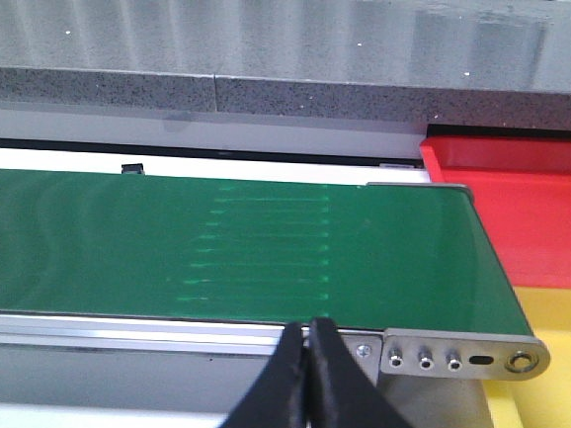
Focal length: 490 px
How much lateral travel brings the tool tip in line with the glossy green conveyor belt?
[a] right by 3.8 cm
[b] left by 3.8 cm
-> a
Which direction, up or down in its own view, must the hand go to point right at the yellow plastic tray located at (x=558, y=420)?
[a] up
[b] down
-> b
From the wrist camera, does the yellow plastic tray show up left or right of the gripper?
[a] right
[b] left
-> a
What's the range from the camera to the glossy green conveyor belt?
[a] 29.2 cm
[b] 13.8 cm
[c] 131.0 cm
[d] 61.8 cm
-> a
